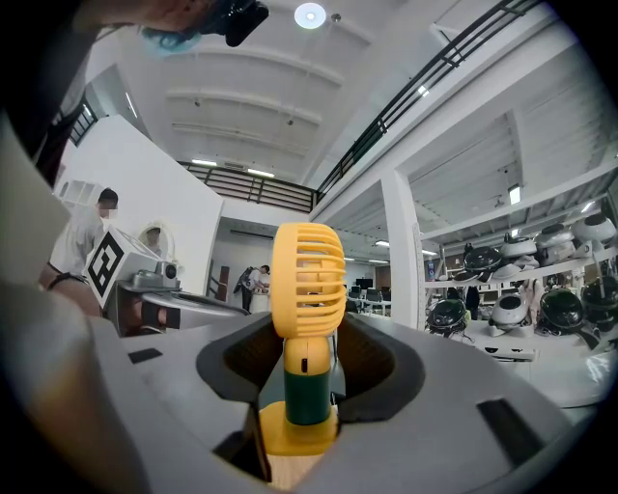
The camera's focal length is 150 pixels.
What's the additional depth of the surface at (358, 295) compared with the surface at (203, 187)?
(1) 3.78 meters (2) 6.82 meters
Answer: 1
Say the depth of the surface at (211, 130).
(1) 7.87 meters (2) 26.99 meters (3) 14.57 meters (4) 4.25 meters
Answer: 4
Tell which is farther away: the surface at (309, 214) or the surface at (206, 244).
(1) the surface at (206, 244) (2) the surface at (309, 214)
Answer: 2
Give the 3D distance separating the surface at (291, 139) and the surface at (410, 160).
(1) 3.41 meters (2) 7.54 meters (3) 5.07 meters
Answer: 3
By how much does the camera's distance to the surface at (291, 139) exceed its distance to the surface at (410, 160)?
(1) 1.68 meters (2) 0.77 meters (3) 3.65 meters
Answer: 3
Can you measure the surface at (309, 214) to the surface at (358, 295)?
(1) 6.20 meters (2) 2.29 meters (3) 3.77 meters (4) 1.39 meters
Answer: 3
